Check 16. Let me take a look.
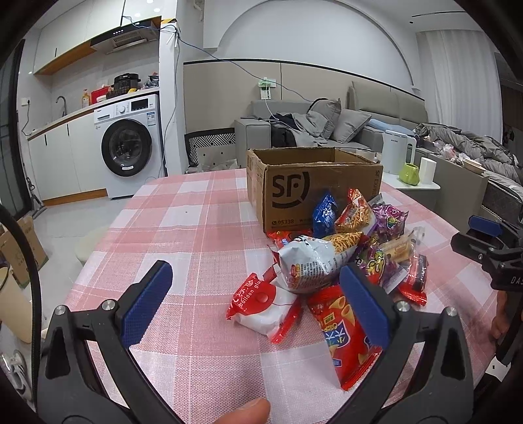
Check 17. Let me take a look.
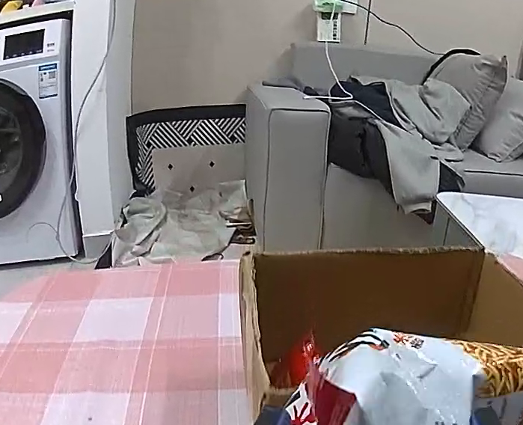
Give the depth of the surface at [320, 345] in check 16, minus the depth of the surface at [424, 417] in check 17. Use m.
0.08
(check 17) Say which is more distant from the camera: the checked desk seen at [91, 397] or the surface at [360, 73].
surface at [360, 73]
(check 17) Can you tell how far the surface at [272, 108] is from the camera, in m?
1.66
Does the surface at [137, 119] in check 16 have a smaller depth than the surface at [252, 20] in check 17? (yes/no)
yes
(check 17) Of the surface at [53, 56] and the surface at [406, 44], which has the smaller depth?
surface at [53, 56]
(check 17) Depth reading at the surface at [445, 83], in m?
2.06
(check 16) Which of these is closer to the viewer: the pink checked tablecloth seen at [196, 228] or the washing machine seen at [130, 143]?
pink checked tablecloth
